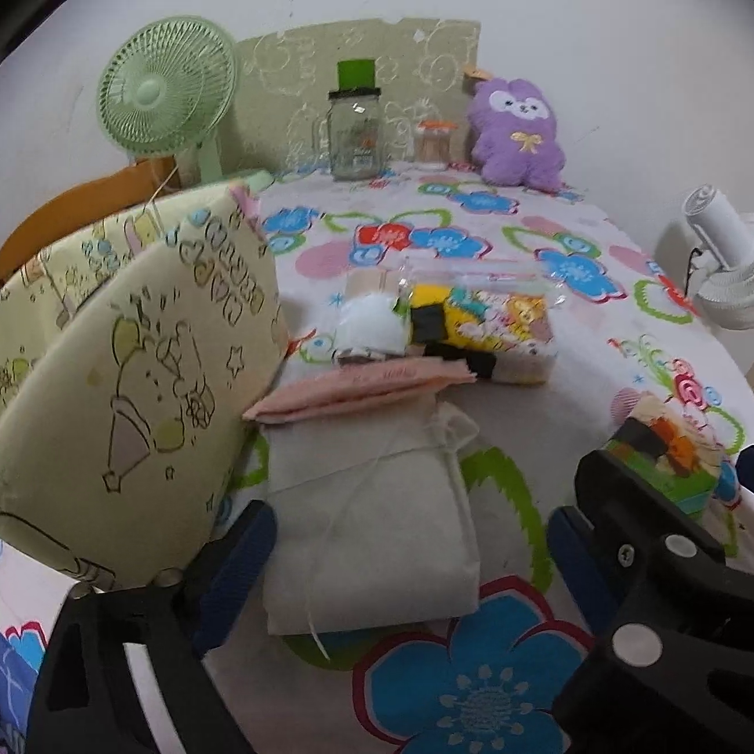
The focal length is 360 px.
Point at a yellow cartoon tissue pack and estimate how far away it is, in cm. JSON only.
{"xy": [487, 337], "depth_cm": 16.3}
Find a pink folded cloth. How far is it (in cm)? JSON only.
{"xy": [359, 389], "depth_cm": 13.8}
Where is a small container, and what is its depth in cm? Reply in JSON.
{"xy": [433, 140], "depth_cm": 42.1}
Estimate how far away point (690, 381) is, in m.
0.179
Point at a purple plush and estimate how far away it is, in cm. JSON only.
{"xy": [516, 137], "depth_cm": 37.3}
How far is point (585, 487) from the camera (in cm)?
9.1
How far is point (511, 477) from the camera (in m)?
0.141
